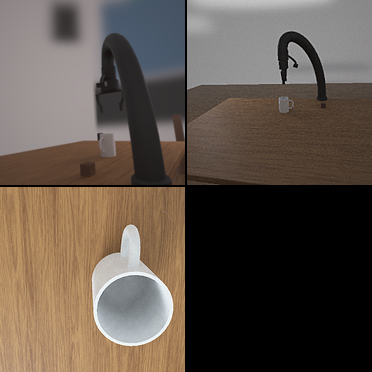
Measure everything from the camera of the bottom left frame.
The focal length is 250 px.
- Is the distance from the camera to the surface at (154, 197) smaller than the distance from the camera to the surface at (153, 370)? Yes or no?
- Yes
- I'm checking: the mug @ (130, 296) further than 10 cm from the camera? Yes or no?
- Yes
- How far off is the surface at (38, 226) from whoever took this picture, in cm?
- Around 31 cm
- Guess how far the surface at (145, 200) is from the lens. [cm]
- Around 30 cm
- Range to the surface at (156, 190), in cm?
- Around 30 cm
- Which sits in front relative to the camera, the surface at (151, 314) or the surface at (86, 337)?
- The surface at (151, 314)
